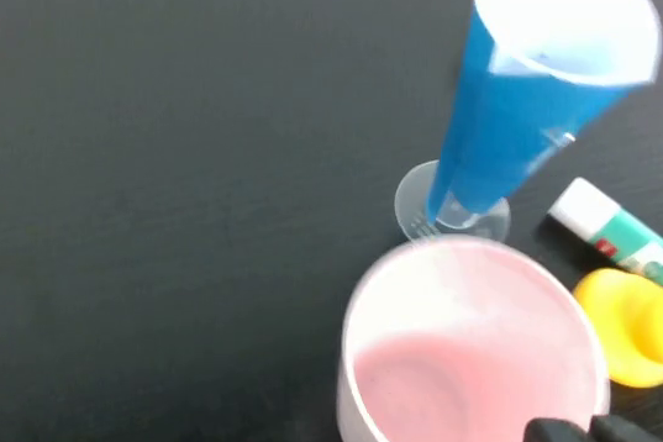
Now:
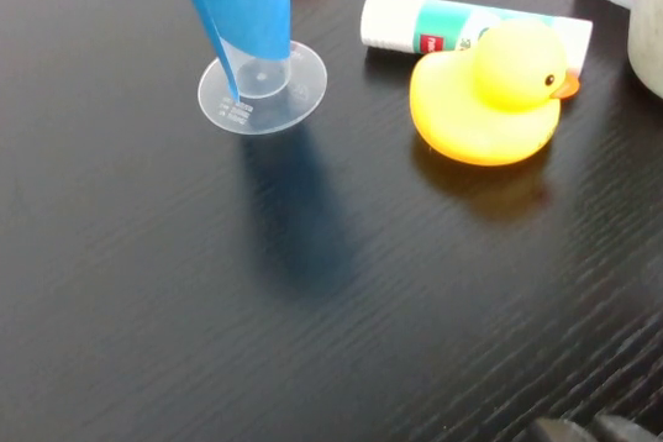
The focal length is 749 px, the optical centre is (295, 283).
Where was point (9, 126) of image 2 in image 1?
[233, 152]
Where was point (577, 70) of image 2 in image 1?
out of view
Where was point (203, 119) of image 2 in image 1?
[395, 221]
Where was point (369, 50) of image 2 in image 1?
[548, 217]
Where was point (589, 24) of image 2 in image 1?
out of view
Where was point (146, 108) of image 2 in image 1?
[351, 187]
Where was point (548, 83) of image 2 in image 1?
out of view
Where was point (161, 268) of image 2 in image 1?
[327, 354]
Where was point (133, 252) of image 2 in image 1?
[309, 329]
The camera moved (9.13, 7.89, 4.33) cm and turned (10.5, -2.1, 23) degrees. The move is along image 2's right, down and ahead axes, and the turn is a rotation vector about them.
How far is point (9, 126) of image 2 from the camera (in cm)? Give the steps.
Match in image 1: (233, 152)
Lens distortion: small
Without the rotation = (233, 152) rotated by (-10.5, 2.1, -23) degrees = (242, 316)
Disparity in x = 242 − 9 = 233 px
Pixels from centre = 242 − 295 = -53 px
Depth = (focal length × move right − pixels from centre × move ahead) ÷ disparity = (749 × 9.13 − (-53) × 4.33) ÷ 233 = (6838.37 − (-229.49)) ÷ 233 = 7067.86 ÷ 233 = 30.3 cm
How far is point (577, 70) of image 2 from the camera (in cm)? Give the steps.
Match in image 1: out of view, so can't triangulate
Depth ≈ 27.0 cm
